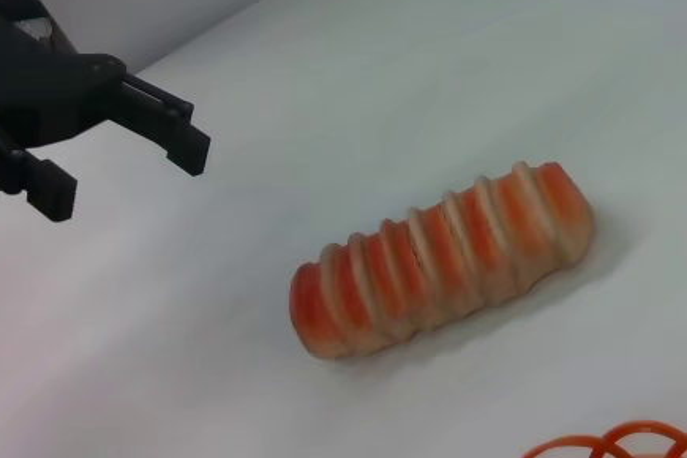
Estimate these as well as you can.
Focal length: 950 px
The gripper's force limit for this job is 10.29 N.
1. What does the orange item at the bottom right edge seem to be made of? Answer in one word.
Plastic
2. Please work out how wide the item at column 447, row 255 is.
0.055 meters
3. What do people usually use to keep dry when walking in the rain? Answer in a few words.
An umbrella or raincoat
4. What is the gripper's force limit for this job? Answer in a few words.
10.29 N
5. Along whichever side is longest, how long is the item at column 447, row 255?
0.141 meters
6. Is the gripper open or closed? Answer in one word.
Open
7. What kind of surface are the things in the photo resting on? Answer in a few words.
A plain white surface
